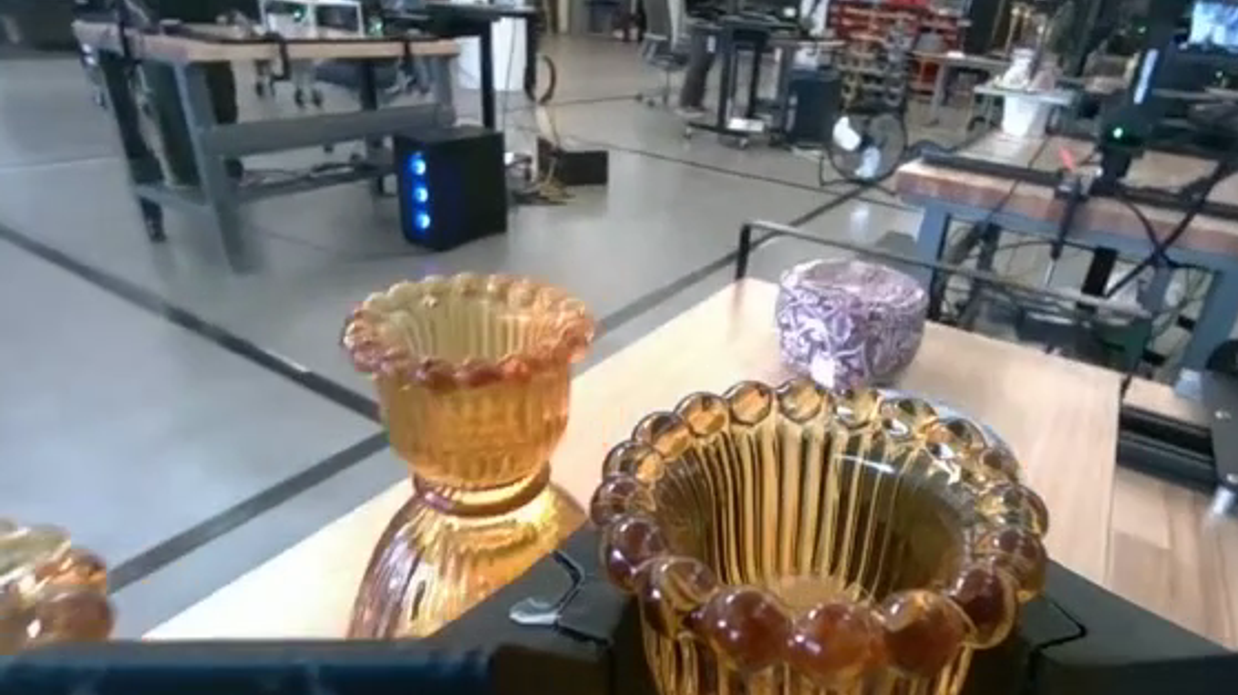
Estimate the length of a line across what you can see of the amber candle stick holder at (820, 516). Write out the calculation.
True size ≈ 4.2 cm
Opposite edges: (610, 578), (1042, 578)
Size in pixels = 1042 - 610 = 432 px
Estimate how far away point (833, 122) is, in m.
5.17
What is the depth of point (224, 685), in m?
0.04
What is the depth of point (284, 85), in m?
3.28
